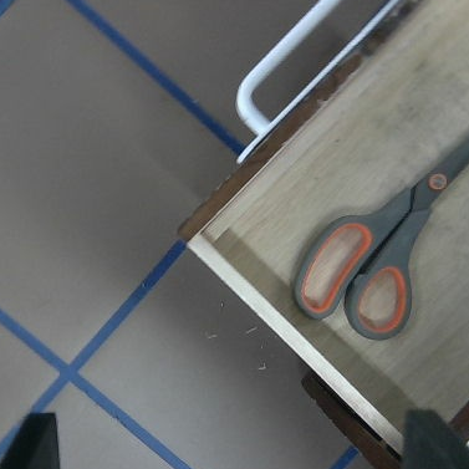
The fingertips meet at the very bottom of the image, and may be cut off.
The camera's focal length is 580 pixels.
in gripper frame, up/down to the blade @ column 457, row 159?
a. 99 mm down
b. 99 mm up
b
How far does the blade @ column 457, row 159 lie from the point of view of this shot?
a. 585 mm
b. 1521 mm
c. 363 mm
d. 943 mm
c
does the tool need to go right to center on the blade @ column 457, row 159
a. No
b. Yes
b
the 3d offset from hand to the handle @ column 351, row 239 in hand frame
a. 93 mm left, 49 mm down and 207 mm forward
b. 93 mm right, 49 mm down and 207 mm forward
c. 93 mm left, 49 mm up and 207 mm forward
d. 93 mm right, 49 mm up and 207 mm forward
d
